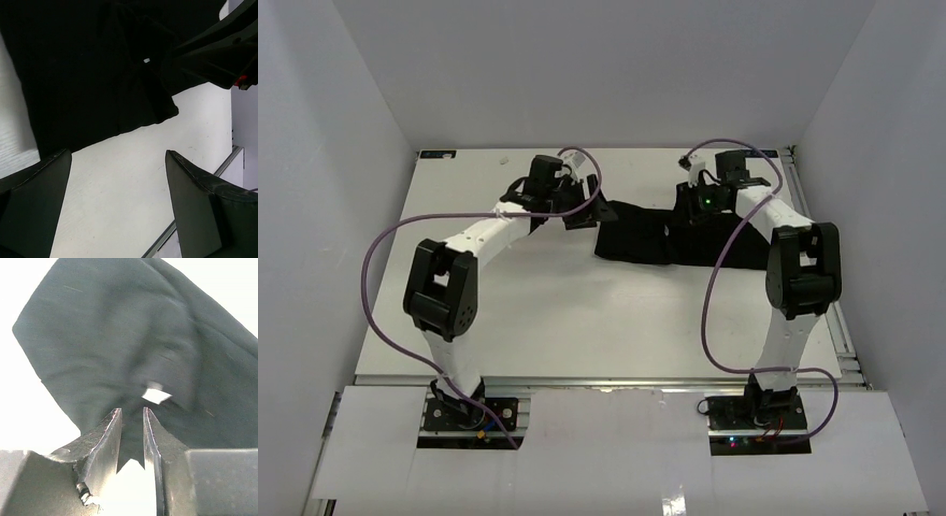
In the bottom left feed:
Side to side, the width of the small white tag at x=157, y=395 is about 1.3 centimetres.
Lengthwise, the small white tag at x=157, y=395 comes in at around 2.0 centimetres.
